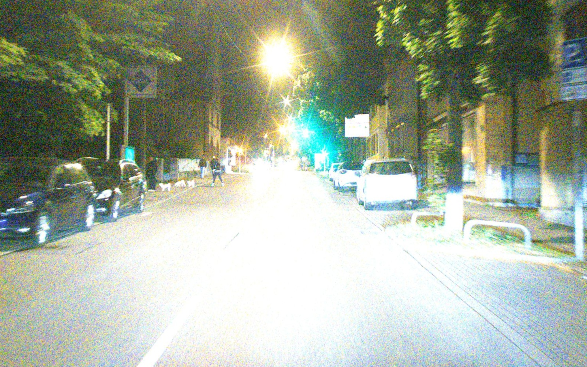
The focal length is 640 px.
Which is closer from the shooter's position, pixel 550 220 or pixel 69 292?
pixel 69 292

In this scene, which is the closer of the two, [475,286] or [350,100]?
[475,286]

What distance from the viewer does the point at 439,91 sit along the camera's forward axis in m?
13.1

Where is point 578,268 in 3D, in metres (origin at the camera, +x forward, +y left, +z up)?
(8.91, -4.01, -1.14)

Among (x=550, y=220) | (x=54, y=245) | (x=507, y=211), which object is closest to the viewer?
(x=54, y=245)

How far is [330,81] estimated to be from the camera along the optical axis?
38241mm

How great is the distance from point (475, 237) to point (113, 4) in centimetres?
1297

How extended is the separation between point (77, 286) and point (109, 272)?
0.99 metres

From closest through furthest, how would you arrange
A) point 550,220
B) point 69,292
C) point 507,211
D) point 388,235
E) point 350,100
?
point 69,292 → point 388,235 → point 550,220 → point 507,211 → point 350,100

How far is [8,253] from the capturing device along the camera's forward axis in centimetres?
1034

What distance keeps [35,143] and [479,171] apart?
47.8 ft

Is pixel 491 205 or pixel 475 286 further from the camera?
pixel 491 205

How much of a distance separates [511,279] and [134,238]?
7.47 meters

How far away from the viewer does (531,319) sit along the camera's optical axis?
6.27 metres

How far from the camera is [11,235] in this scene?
1059 centimetres

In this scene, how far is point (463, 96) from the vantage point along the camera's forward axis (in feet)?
49.1

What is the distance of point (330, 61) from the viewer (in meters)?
38.0

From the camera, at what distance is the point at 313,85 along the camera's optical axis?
1527 inches

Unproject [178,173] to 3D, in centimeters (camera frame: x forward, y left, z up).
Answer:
(4590, 822, 72)

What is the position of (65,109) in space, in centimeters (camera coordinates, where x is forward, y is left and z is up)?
(2041, 724, 224)

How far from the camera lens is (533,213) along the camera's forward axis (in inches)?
651

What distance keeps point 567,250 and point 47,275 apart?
7.93 m

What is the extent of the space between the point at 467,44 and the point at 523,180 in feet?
36.2
